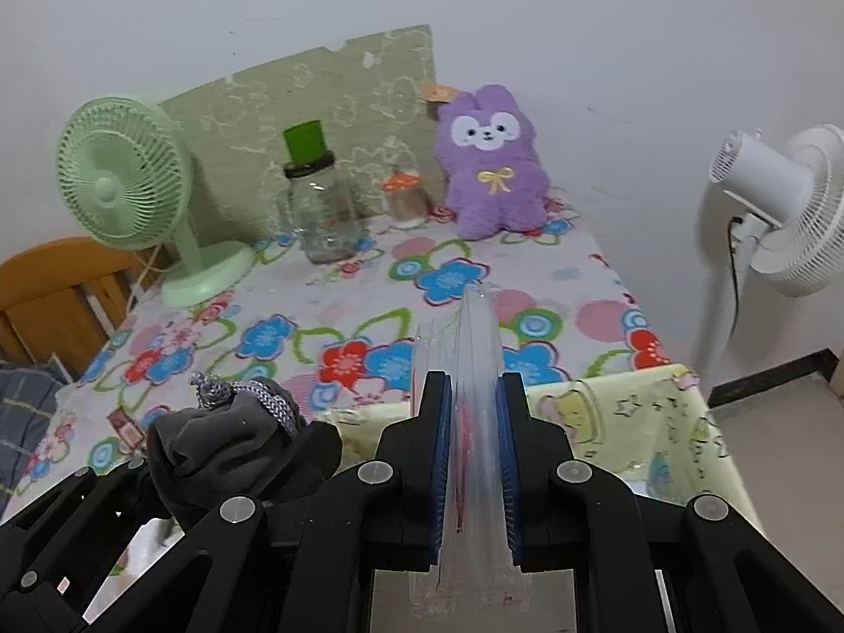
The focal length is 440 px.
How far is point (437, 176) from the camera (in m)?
0.68
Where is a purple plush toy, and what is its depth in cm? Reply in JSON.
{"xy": [484, 140], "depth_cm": 55.6}
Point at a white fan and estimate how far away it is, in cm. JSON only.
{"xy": [808, 196], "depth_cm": 51.3}
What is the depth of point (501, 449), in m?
0.10
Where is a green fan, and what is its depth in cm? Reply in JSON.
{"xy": [121, 153], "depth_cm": 38.9}
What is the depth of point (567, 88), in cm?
62.4
